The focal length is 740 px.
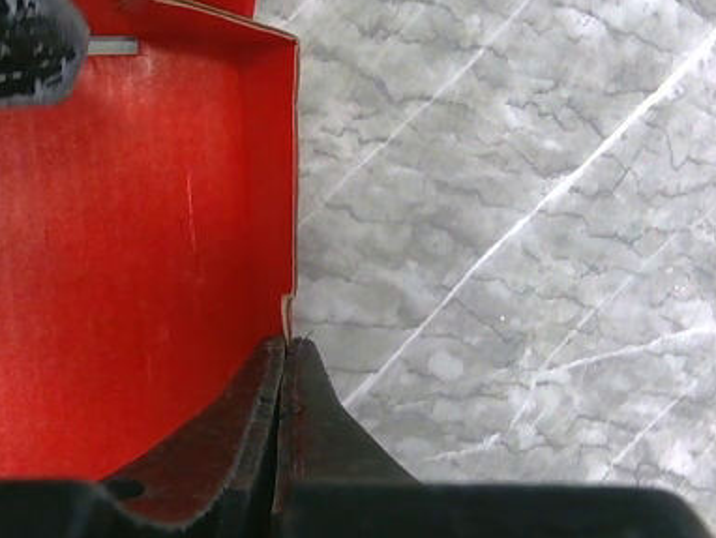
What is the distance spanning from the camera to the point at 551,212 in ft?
0.618

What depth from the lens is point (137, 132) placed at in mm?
144

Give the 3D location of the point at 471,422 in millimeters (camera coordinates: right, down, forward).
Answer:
(29, 39, 189)

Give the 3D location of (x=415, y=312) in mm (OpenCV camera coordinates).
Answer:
(13, 10, 178)

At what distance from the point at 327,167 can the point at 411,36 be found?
3.5 cm

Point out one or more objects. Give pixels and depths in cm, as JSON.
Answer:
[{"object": "raised red wall", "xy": [74, 254], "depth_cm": 14.4}]

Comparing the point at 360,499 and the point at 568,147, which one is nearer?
the point at 360,499

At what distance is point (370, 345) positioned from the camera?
17.5cm

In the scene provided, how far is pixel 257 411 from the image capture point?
0.335 feet

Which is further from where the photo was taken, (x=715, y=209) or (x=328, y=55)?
(x=715, y=209)

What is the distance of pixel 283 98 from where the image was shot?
0.143 metres

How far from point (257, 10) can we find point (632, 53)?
0.320ft

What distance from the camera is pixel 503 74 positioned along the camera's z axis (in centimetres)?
17.7

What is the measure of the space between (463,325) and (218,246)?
65 mm

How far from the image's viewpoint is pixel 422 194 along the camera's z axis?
6.83 inches

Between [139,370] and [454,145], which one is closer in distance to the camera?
[139,370]

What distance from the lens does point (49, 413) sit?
0.148m

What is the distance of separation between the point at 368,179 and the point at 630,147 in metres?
0.074
